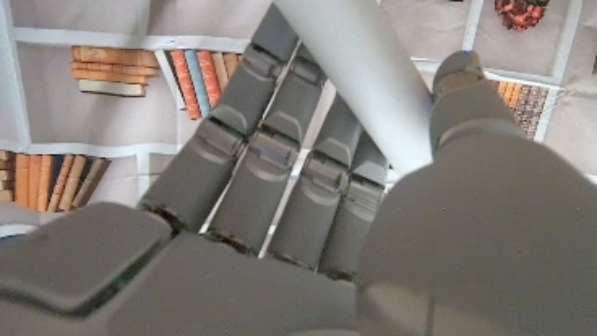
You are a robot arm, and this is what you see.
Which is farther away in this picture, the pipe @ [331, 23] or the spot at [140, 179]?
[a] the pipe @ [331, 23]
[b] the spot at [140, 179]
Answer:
b
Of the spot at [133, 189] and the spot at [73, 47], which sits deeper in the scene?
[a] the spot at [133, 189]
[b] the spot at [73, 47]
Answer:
a
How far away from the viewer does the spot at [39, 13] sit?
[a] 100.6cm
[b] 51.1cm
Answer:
b
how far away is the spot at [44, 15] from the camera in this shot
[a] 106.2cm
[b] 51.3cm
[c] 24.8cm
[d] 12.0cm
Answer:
b
